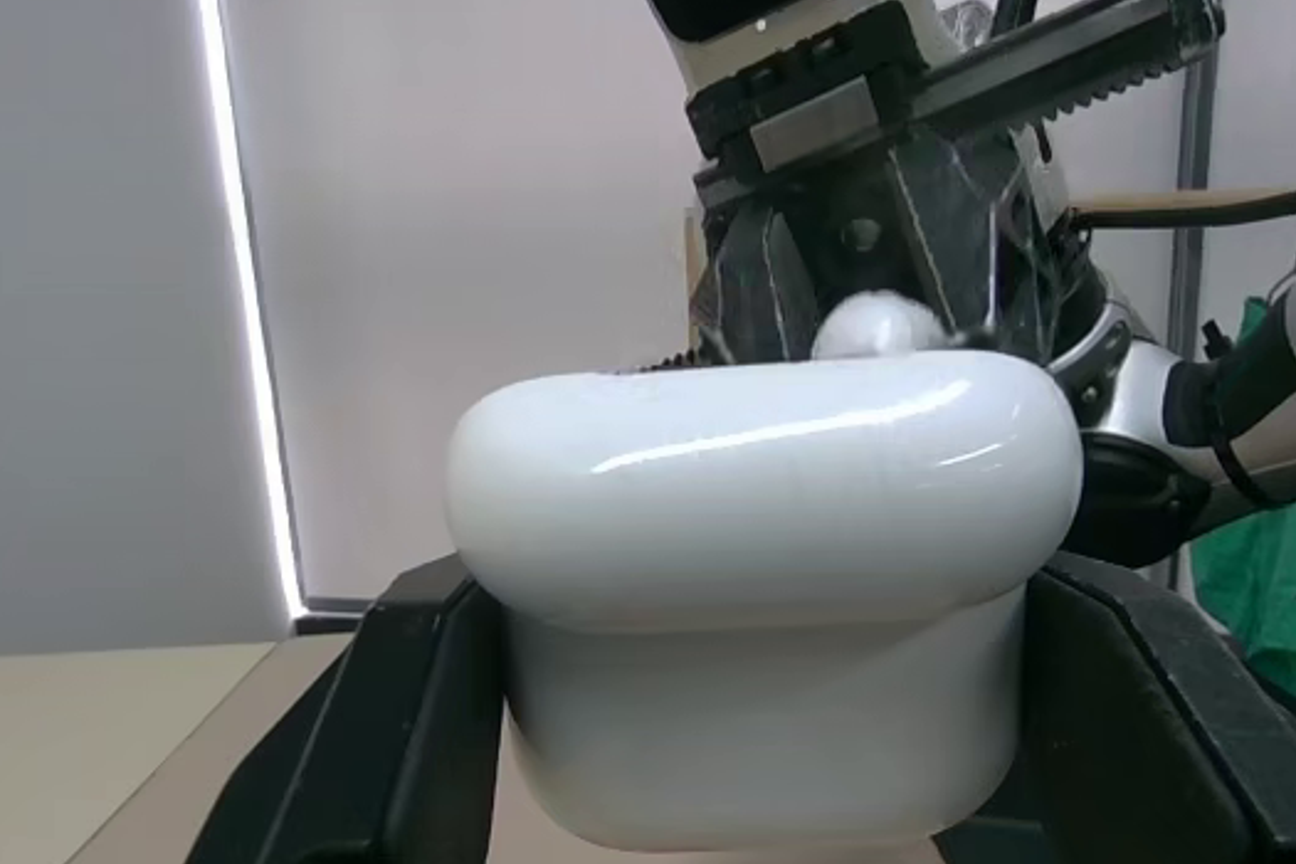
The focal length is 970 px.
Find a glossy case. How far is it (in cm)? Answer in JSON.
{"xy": [764, 583], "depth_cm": 7.8}
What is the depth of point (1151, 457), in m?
0.307
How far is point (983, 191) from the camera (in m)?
0.136
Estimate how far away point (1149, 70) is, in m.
0.133
